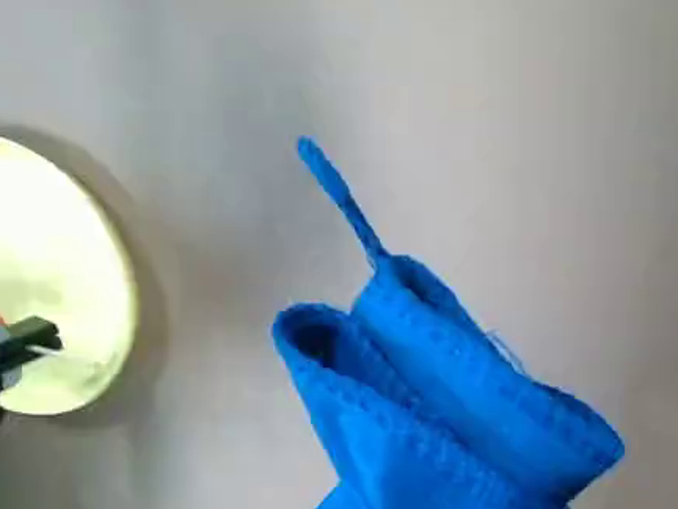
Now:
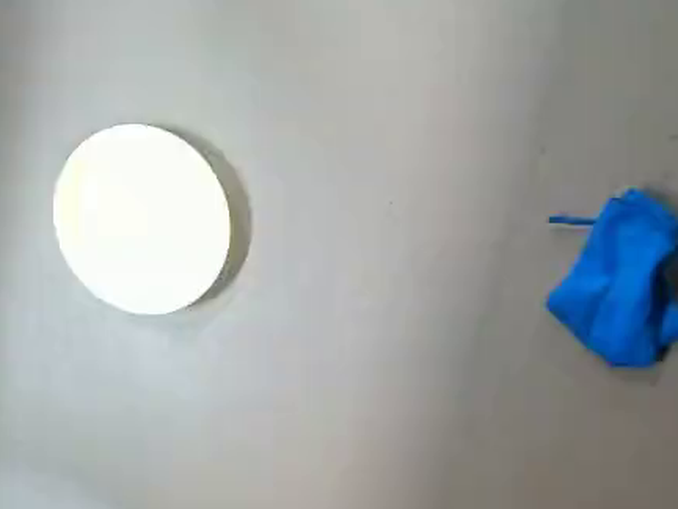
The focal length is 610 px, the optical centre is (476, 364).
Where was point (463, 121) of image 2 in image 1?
[571, 152]
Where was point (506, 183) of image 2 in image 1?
[654, 247]
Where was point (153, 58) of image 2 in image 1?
[67, 119]
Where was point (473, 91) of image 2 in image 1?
[584, 97]
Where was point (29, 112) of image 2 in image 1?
out of view
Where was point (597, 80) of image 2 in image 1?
out of view
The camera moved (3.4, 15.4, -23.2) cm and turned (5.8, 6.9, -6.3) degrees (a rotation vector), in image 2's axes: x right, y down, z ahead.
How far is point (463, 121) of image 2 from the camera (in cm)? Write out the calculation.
Match in image 1: (571, 152)
Lens distortion: small
Without the rotation = (571, 152) rotated by (-5.8, -6.9, 6.3) degrees = (514, 228)
Disparity in y = 228 - 121 = 107 px
Pixels from centre = 228 - 364 = -136 px
Depth = (focal length * move down - pixels from centre * move ahead) / disparity = (610 * 15.4 - (-136) * (-23.2)) / 107 = (9394 - 3155.2) / 107 = 6238.8 / 107 = 58.3 cm
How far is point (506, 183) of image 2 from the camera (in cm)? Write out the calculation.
Match in image 1: (654, 247)
Lens distortion: small
Without the rotation = (654, 247) rotated by (-5.8, -6.9, 6.3) degrees = (583, 328)
Disparity in y = 328 - 183 = 145 px
Pixels from centre = 328 - 364 = -36 px
Depth = (focal length * move down - pixels from centre * move ahead) / disparity = (610 * 15.4 - (-36) * (-23.2)) / 145 = (9394 - 835.2) / 145 = 8558.8 / 145 = 59.0 cm
